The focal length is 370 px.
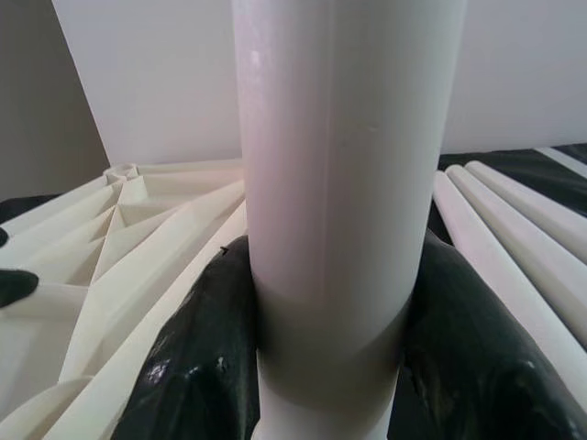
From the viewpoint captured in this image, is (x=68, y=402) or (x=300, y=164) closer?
(x=300, y=164)

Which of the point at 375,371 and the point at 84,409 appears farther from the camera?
the point at 84,409

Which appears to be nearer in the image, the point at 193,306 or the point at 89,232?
the point at 193,306

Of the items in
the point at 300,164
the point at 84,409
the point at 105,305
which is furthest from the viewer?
the point at 105,305

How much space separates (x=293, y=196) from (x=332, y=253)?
0.011m

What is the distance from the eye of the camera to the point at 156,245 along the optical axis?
35.1cm

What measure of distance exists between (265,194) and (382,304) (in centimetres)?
2.7

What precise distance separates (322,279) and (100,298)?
26.4 centimetres

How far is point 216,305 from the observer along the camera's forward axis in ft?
0.197

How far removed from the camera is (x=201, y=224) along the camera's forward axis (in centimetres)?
40.8

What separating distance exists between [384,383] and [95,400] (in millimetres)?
174

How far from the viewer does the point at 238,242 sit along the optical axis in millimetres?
77

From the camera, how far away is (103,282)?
287mm

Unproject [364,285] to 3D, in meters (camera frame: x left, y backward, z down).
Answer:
(-0.012, -0.061, 0.011)

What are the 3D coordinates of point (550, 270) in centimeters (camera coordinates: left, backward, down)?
(-16.7, -24.1, 3.6)

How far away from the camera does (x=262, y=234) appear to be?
6.4 centimetres

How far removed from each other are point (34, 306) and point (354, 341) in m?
0.310

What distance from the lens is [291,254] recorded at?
6.1 cm

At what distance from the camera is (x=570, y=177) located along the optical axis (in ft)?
1.647

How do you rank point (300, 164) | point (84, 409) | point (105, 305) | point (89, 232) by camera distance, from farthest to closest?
point (89, 232), point (105, 305), point (84, 409), point (300, 164)

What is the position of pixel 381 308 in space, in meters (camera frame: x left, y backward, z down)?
(-0.015, -0.064, 0.016)

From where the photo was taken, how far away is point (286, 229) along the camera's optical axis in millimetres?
60

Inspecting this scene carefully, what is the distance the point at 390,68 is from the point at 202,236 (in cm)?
35.4
